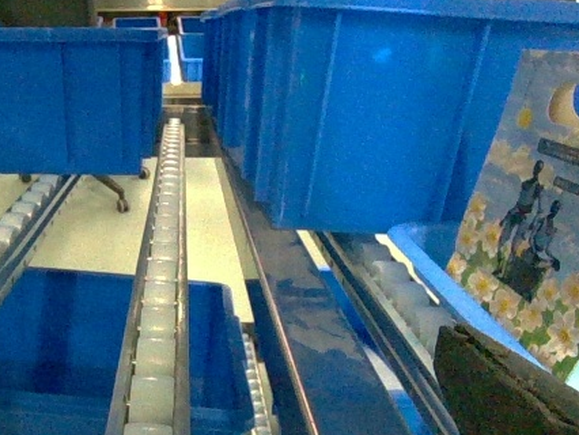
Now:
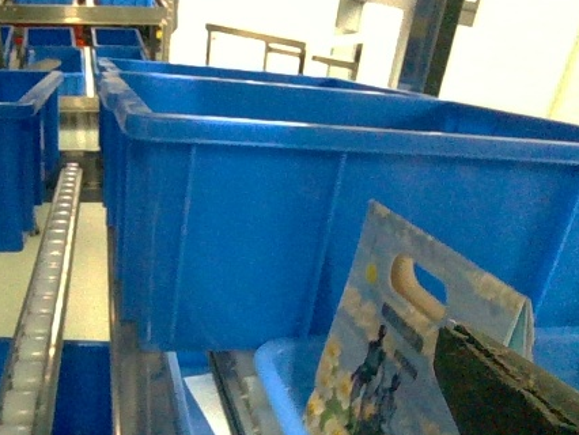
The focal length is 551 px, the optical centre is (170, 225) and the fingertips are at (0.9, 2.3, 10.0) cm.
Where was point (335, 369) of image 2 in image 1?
[480, 223]
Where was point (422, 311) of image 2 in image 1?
out of view
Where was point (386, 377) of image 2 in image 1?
[544, 207]
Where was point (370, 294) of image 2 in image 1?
[522, 138]
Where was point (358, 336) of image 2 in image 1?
[507, 183]
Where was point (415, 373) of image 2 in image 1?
out of view
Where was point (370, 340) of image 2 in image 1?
[522, 181]
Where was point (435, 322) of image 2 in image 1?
out of view
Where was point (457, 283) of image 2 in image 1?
out of view
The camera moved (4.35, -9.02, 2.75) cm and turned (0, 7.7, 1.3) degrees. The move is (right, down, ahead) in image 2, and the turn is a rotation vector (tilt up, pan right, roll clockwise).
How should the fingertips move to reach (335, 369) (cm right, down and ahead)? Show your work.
Same point in image 1: (480, 223)
Lens distortion: small
Corrected for the turn = (480, 223) rotated by (0, -7.7, -1.3) degrees = (389, 217)
Shift in y = 217 − 369 = -152 px
Pixels from centre = 217 − 225 = -8 px
Depth = (focal length × move down − pixels from centre × move ahead) ÷ shift = (551 × (-9.02) − (-8) × 2.75) ÷ (-152) = (-4970.02 − (-22)) ÷ (-152) = -4948.02 ÷ (-152) = 32.6 cm
Right of the camera = (x − centre x) × depth ÷ focal length = (335 − 170) × 32.6 ÷ 551 = 9.8 cm
Down from the camera = (y − centre y) × depth ÷ focal length = (369 − 225) × 32.6 ÷ 551 = 8.5 cm
Offset = (right, down, depth) − fingertips = (9.8, 8.5, 32.6) − (0.9, 2.3, 10.0) = (8.9, 6.2, 22.6) cm
Between the fingers? no
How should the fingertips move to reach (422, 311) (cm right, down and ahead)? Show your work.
Same point in image 1: out of view, so can't triangulate
Depth by eye ≈ 25.5 cm
Right of the camera = (x − centre x) × depth ÷ focal length = (422 − 170) × 25.5 ÷ 551 = 11.7 cm
Down from the camera = (y − centre y) × depth ÷ focal length = (311 − 225) × 25.5 ÷ 551 = 4.0 cm
Offset = (right, down, depth) − fingertips = (11.7, 4.0, 25.5) − (0.9, 2.3, 10.0) = (10.8, 1.7, 15.5) cm
Between the fingers? no
